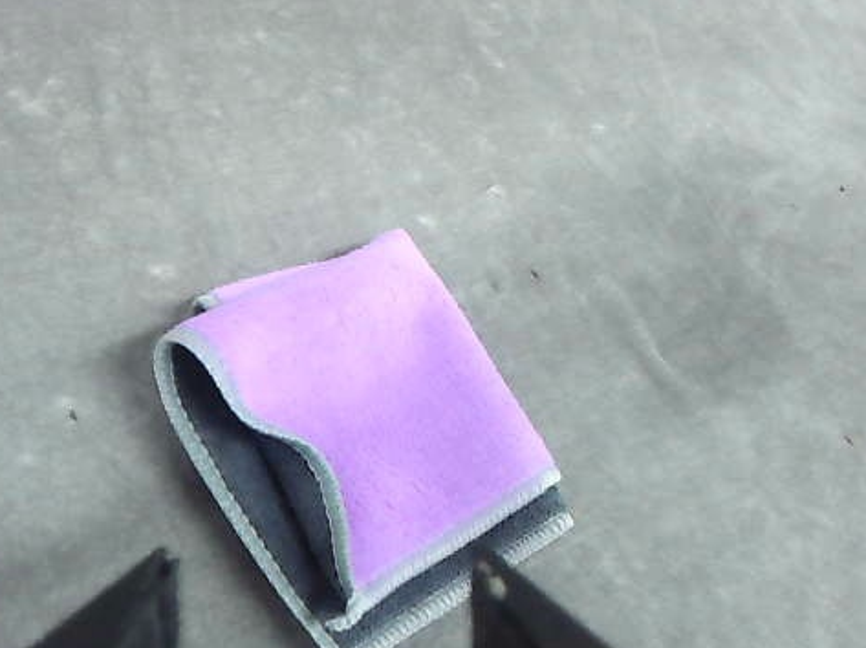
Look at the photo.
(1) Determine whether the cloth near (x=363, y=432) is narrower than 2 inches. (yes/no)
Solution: No.
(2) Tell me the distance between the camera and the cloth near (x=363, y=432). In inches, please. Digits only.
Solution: 10.9
